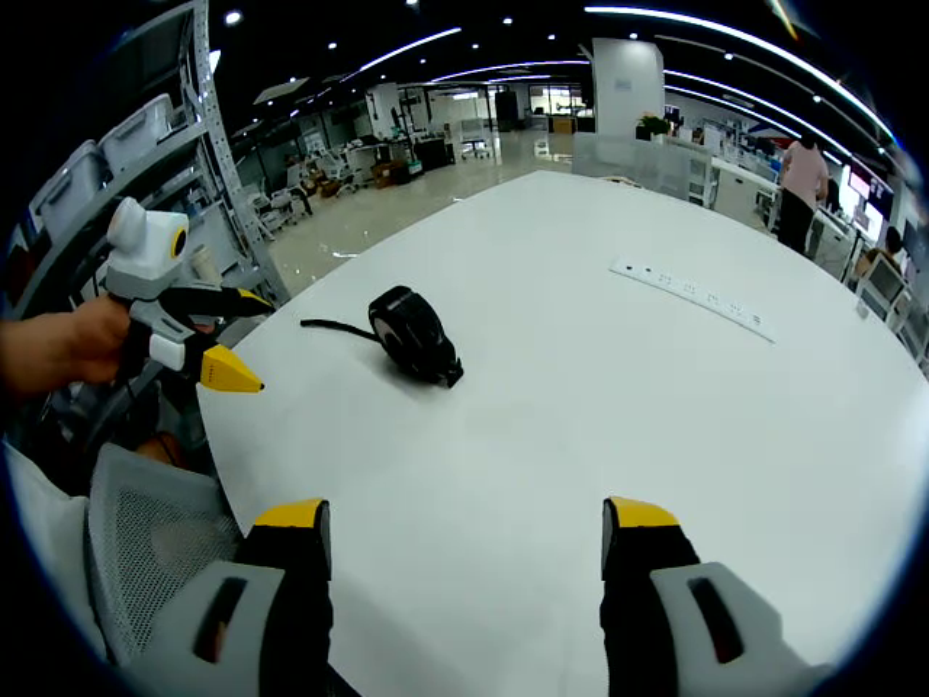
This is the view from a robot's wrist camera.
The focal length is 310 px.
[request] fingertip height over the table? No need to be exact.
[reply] around 105 mm
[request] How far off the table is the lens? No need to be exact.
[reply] around 239 mm
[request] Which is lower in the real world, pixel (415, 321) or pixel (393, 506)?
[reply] pixel (393, 506)
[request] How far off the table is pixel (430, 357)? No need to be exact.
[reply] around 34 mm
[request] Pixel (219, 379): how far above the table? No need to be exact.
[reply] around 129 mm
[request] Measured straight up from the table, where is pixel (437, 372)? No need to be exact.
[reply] around 18 mm
